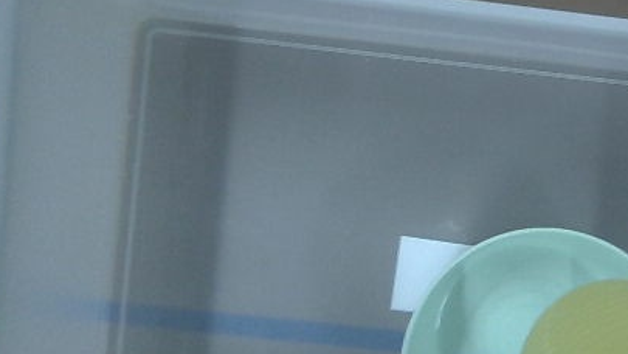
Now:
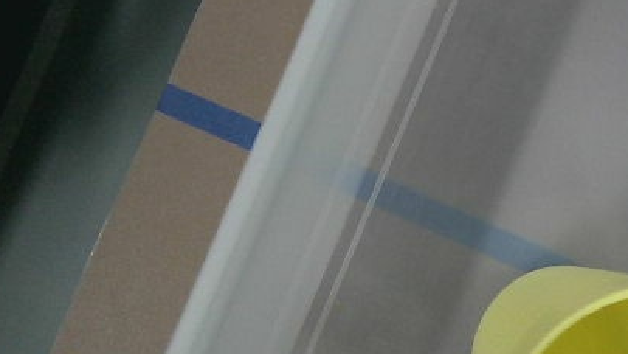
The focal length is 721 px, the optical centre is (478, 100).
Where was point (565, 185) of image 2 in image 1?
[257, 270]
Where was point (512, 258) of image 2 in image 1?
[235, 331]
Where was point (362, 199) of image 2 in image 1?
[115, 324]
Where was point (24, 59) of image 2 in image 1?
out of view
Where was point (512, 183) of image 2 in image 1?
[219, 280]
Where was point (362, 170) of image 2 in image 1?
[108, 304]
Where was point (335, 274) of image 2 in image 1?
out of view
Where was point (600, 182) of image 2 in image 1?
[281, 260]
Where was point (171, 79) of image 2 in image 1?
out of view
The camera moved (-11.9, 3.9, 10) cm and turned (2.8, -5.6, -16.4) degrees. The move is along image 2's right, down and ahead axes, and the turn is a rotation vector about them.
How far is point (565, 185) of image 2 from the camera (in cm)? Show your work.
Match in image 1: (257, 270)
Lens distortion: small
With the camera's turn undone = (257, 270) rotated by (-2.8, 5.6, 16.4) degrees = (286, 243)
Parallax in x = 286 - 565 = -279 px
Pixels from centre = 286 - 478 = -192 px
Depth = (focal length × move right - pixels from centre × move ahead) / parallax = (721 × (-11.9) - (-192) × 10) / (-279) = (-8579.9 - (-1920)) / (-279) = -6659.9 / (-279) = 23.9 cm
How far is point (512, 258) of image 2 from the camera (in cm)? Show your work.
Match in image 1: (235, 331)
Lens distortion: small
With the camera's turn undone = (235, 331) rotated by (-2.8, 5.6, 16.4) degrees = (249, 295)
Parallax in x = 249 - 512 = -263 px
Pixels from centre = 249 - 478 = -229 px
Depth = (focal length × move right - pixels from centre × move ahead) / parallax = (721 × (-11.9) - (-229) × 10) / (-263) = (-8579.9 - (-2290)) / (-263) = -6289.9 / (-263) = 23.9 cm
